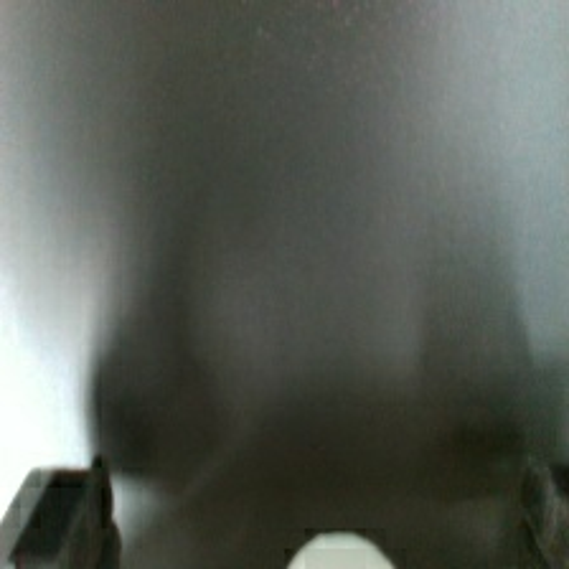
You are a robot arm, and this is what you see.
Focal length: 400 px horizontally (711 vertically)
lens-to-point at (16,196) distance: 7.5 cm
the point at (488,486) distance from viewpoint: 9.2 cm
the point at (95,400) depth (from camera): 8.4 cm
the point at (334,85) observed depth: 7.3 cm
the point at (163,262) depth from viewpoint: 7.9 cm
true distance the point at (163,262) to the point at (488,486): 7.7 cm
